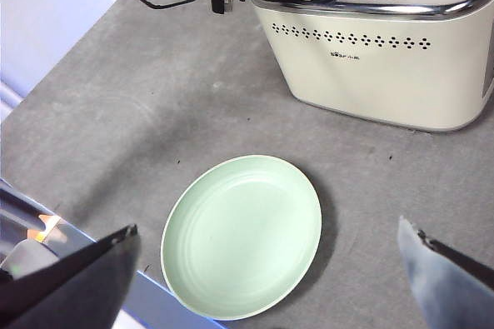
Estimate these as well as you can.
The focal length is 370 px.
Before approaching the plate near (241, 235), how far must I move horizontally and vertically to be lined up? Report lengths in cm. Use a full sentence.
The lateral and vertical move bringing the gripper in line with the plate is 3.8 cm to the left and 17.1 cm down.

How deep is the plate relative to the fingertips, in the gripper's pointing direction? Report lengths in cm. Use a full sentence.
Ignoring sideways offset, the plate is ahead of the fingertips along the approach axis by 27.0 cm.

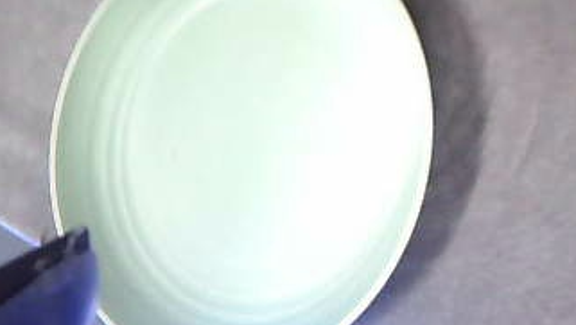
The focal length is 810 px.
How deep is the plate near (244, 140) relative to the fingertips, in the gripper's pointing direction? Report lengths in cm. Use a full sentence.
Ignoring sideways offset, the plate is ahead of the fingertips along the approach axis by 21.7 cm.

